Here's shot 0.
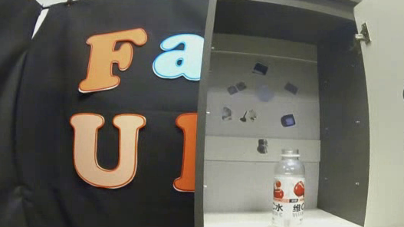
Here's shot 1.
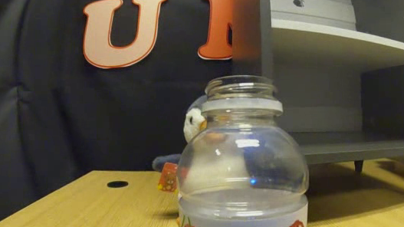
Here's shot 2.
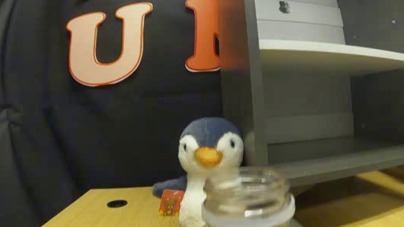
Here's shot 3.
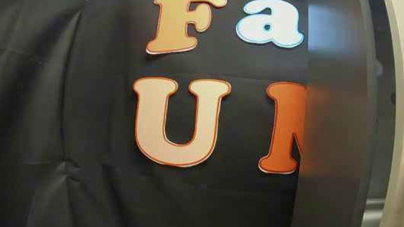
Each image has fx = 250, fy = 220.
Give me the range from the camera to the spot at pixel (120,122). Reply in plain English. In this image, the depth of the spot at pixel (120,122) is roughly 0.790 metres.
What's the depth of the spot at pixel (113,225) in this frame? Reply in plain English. The distance from the camera to the spot at pixel (113,225) is 0.758 metres.
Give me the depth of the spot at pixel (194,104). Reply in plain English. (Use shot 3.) From where the picture was taken, the spot at pixel (194,104) is about 0.754 metres away.
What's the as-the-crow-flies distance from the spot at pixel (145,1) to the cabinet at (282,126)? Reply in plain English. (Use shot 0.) Going straight from the spot at pixel (145,1) to the cabinet at (282,126) covers 0.878 metres.
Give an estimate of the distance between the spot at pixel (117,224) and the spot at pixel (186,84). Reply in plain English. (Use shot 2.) The estimated distance from the spot at pixel (186,84) to the spot at pixel (117,224) is 0.472 metres.
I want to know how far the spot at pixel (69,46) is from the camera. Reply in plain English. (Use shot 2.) The distance between the lens and the spot at pixel (69,46) is 0.741 metres.
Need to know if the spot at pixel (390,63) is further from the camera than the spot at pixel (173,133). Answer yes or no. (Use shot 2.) No
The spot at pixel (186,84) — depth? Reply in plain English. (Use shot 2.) The camera is separated from the spot at pixel (186,84) by 0.728 metres.
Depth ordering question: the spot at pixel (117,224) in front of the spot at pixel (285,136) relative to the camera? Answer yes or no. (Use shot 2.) Yes
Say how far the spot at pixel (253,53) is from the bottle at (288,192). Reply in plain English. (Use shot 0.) The direct distance between the spot at pixel (253,53) and the bottle at (288,192) works out to 0.527 metres.
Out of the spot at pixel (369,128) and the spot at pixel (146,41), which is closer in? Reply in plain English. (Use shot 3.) Between the spot at pixel (146,41) and the spot at pixel (369,128), the nearer to the camera turns out to be the spot at pixel (369,128).
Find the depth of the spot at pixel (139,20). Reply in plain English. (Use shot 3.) Seen from the camera, the spot at pixel (139,20) lies at a depth of 0.833 metres.
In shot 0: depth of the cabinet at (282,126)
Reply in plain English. Along the camera's viewing axis, the cabinet at (282,126) is 0.703 metres out.
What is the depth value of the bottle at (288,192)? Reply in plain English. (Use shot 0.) From the lens, the bottle at (288,192) is about 0.412 metres away.
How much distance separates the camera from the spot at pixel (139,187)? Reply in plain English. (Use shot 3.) The distance between the camera and the spot at pixel (139,187) comes out to 0.752 metres.
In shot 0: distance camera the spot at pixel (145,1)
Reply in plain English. The z-distance from the camera to the spot at pixel (145,1) is 1.019 metres.
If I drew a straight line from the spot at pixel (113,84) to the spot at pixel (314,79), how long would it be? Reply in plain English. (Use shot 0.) The distance from the spot at pixel (113,84) to the spot at pixel (314,79) is 0.732 metres.
